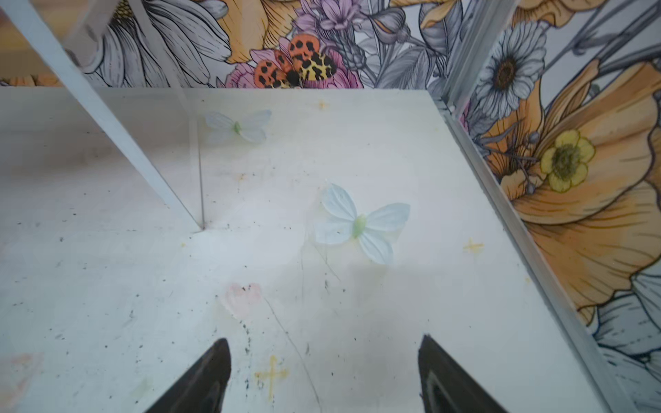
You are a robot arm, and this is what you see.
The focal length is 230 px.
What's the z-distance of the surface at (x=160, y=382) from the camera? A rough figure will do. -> Looking through the camera, the surface at (x=160, y=382) is about 7 inches away.
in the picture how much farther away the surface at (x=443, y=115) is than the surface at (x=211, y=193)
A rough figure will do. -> The distance from the camera to the surface at (x=443, y=115) exceeds that to the surface at (x=211, y=193) by 4 inches.
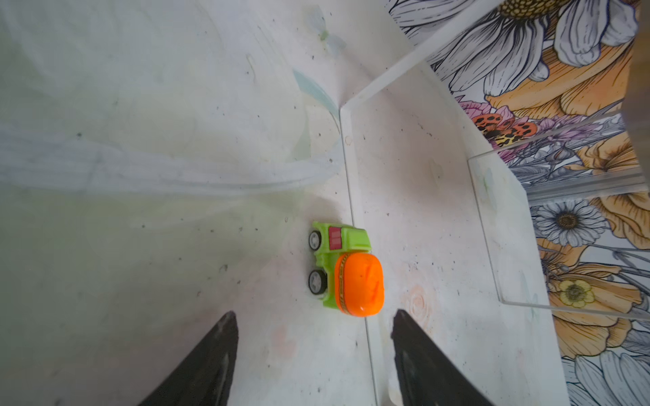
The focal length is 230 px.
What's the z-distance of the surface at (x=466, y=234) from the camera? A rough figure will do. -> Looking through the camera, the surface at (x=466, y=234) is about 12 inches away.
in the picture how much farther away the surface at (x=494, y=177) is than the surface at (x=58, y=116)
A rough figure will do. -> The distance from the camera to the surface at (x=494, y=177) exceeds that to the surface at (x=58, y=116) by 14 inches.
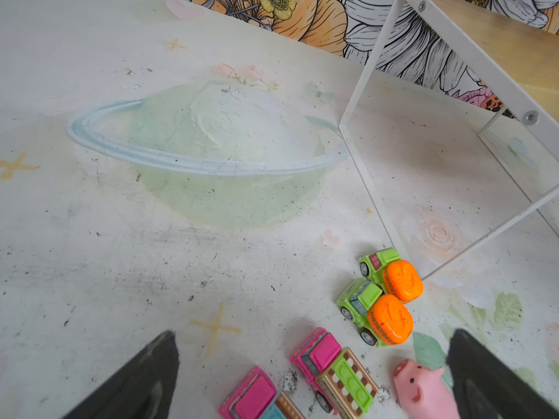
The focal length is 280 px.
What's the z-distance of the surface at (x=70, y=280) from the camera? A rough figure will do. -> Looking through the camera, the surface at (x=70, y=280) is about 8 inches away.
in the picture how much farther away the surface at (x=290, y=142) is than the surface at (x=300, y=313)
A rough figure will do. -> The distance from the camera to the surface at (x=290, y=142) exceeds that to the surface at (x=300, y=313) by 4 inches.
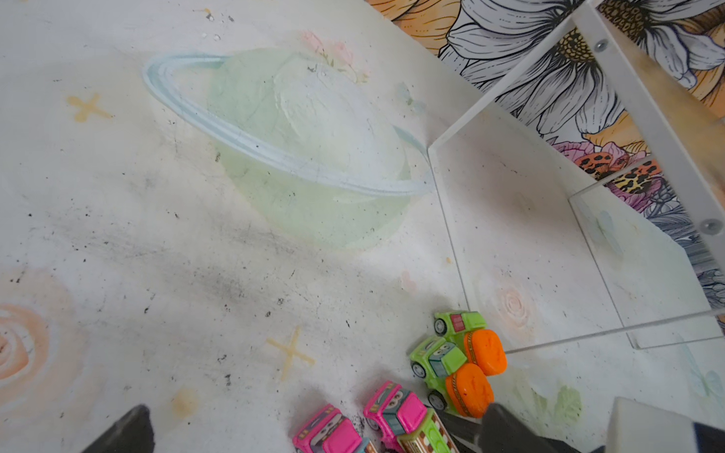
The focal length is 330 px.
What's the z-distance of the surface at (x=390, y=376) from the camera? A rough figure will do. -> Looking through the camera, the surface at (x=390, y=376) is about 9 inches away.
